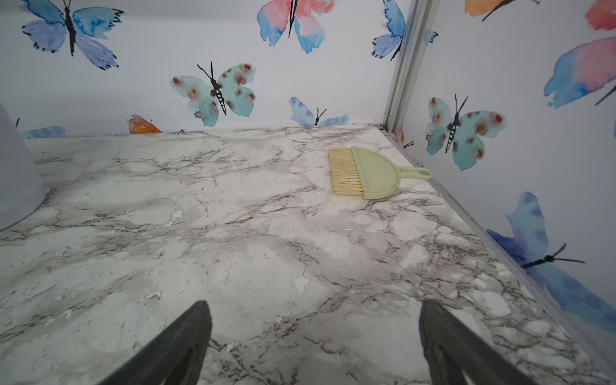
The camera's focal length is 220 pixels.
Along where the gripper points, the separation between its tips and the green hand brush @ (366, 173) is 9.2 inches.
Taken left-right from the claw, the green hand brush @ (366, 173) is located 3.2 inches to the right.
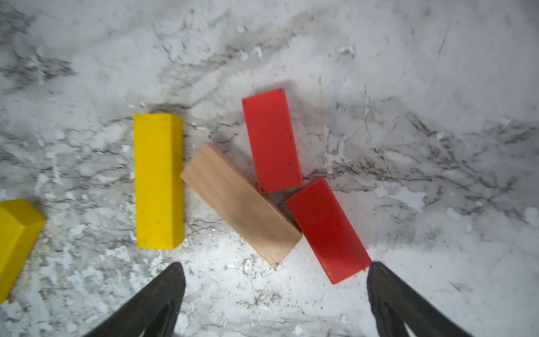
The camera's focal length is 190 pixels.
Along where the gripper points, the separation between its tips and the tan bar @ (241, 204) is 1.7 inches.
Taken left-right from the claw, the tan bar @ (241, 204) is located 0.8 inches to the left.
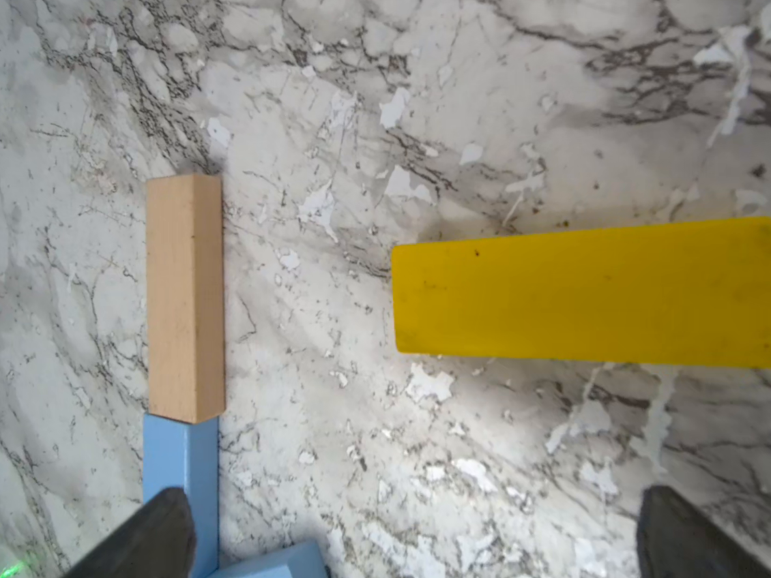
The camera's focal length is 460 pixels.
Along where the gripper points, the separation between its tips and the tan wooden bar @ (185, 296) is 3.5 inches.
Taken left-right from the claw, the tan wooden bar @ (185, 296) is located 3.4 inches to the left.
